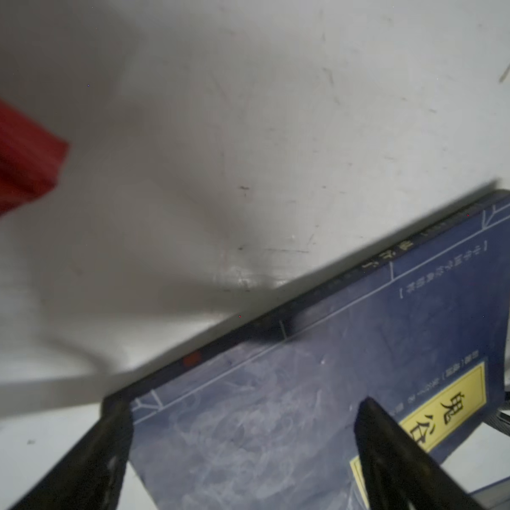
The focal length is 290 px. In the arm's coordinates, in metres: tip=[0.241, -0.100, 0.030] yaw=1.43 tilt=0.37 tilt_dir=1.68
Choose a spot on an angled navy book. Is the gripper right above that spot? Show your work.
Angled navy book: at (245, 413)
Where the gripper would land: (235, 392)
Offset right in the image ≈ 0.003 m
Offset up in the image ≈ -0.010 m
Image right, in the arm's axes = (cos(yaw), sin(yaw)) = (cos(1.43), sin(1.43)) = (0.140, 0.990)
Image up, in the arm's axes = (-sin(yaw), cos(yaw)) = (-0.990, 0.140)
Move = offset right · image right + offset up · image up = 0.003 · (0.140, 0.990) + (-0.010) · (-0.990, 0.140) = (0.010, 0.002) m
Target = tip + move = (0.241, -0.100) + (0.010, 0.002) = (0.251, -0.098) m
Length of the move = √(0.010² + 0.002²) = 0.010 m
Lined up (within 0.02 m)? 0.010 < 0.02, so yes
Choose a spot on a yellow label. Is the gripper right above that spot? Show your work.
Yellow label: at (444, 413)
Where the gripper would land: (235, 392)
Offset right in the image ≈ 0.116 m
Offset up in the image ≈ -0.051 m
Image right, in the arm's axes = (cos(yaw), sin(yaw)) = (cos(1.43), sin(1.43)) = (0.140, 0.990)
Image up, in the arm's axes = (-sin(yaw), cos(yaw)) = (-0.990, 0.140)
Move = offset right · image right + offset up · image up = 0.116 · (0.140, 0.990) + (-0.051) · (-0.990, 0.140) = (0.067, 0.108) m
Target = tip + move = (0.241, -0.100) + (0.067, 0.108) = (0.308, 0.008) m
Length of the move = √(0.067² + 0.108²) = 0.127 m
Lined up (within 0.02 m)? 0.127 ≥ 0.02, so no
